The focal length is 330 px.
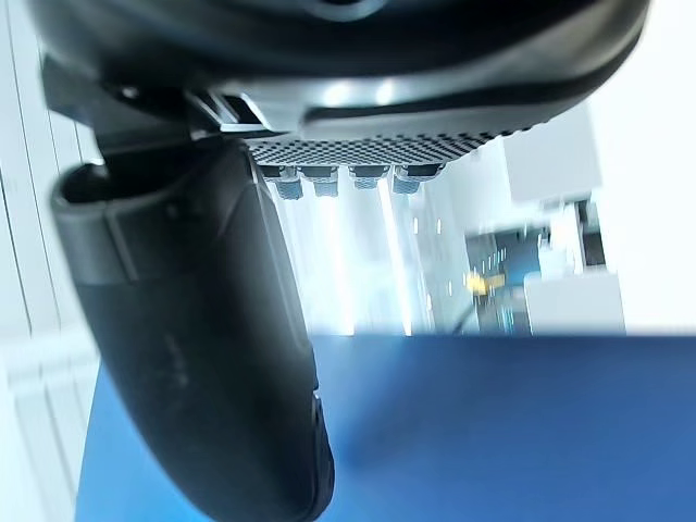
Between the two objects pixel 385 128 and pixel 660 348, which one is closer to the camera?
pixel 385 128

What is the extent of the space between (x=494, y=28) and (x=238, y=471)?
95 millimetres

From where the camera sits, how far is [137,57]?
0.145 feet

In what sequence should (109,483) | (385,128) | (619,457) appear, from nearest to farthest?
1. (385,128)
2. (619,457)
3. (109,483)

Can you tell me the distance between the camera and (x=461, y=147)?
0.259 ft

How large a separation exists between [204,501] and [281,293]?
2.13 inches

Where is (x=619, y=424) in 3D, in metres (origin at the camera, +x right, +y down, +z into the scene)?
(0.081, 0.049, 0.098)

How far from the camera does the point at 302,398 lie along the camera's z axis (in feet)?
0.27

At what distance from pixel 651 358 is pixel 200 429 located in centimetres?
13.2

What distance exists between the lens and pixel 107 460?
0.19 metres

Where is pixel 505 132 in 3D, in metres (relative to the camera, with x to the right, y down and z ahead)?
(0.031, -0.028, 0.068)

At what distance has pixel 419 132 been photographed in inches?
2.64

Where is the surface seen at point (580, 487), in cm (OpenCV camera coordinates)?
(6.8, 6.7, 9.7)

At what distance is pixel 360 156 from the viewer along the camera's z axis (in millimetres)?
87

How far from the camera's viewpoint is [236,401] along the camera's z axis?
6.6cm

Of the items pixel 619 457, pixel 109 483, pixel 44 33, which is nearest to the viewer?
pixel 44 33

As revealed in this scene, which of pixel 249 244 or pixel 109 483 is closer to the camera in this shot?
pixel 249 244

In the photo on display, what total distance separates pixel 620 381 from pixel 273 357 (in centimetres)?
10.9

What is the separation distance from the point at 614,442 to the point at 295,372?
0.323 feet

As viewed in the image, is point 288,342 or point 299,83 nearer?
point 299,83

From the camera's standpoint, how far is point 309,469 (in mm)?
89

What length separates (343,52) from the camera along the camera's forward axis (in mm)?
45

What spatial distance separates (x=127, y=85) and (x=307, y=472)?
0.311ft
